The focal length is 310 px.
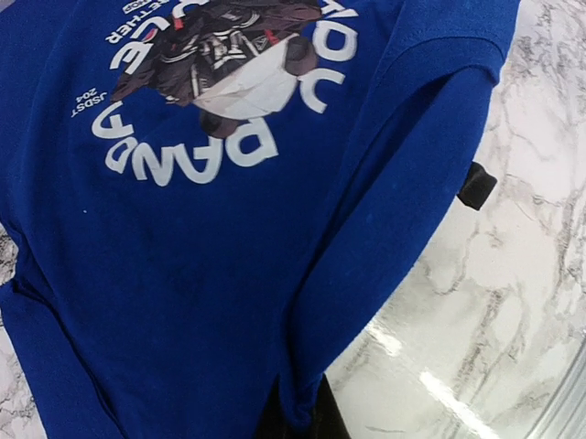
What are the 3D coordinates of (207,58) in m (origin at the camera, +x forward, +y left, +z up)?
(0.195, 0.066, 0.121)

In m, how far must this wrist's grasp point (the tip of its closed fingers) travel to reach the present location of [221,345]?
0.069

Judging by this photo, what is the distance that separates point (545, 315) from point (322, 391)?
214 mm

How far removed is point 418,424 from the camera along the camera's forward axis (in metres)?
0.164

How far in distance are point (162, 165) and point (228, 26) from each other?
0.124 metres

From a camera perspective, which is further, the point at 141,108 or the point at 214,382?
the point at 141,108

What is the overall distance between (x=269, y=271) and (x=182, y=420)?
0.099 meters

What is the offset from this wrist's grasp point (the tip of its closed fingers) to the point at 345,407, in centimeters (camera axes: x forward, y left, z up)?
(7.1, -2.7, -5.7)

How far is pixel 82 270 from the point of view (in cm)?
15.7

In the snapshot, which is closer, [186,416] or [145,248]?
[186,416]

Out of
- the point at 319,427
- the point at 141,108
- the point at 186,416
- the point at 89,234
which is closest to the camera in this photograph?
the point at 319,427

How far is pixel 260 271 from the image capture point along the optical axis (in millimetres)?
159

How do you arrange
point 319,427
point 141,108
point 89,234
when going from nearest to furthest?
1. point 319,427
2. point 89,234
3. point 141,108

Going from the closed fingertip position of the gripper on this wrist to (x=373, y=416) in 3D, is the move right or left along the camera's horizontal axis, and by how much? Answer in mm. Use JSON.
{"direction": "right", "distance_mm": 45}

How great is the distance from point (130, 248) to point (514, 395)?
0.285m

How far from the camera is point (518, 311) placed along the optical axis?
180 mm

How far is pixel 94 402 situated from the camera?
0.139m

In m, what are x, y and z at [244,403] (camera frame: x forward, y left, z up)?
(0.135, 0.027, -0.089)

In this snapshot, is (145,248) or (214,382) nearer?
(214,382)

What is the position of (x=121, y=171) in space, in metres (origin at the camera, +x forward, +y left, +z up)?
(0.174, 0.114, 0.035)

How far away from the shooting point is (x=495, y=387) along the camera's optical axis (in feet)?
0.557

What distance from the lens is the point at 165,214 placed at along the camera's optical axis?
169 mm

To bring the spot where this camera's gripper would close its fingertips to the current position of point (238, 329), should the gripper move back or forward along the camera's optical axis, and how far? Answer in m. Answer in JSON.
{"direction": "forward", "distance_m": 0.057}

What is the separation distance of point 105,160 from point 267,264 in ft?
0.424

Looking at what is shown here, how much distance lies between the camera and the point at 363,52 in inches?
7.72

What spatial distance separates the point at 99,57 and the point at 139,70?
0.050 meters

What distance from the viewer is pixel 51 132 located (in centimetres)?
17.5
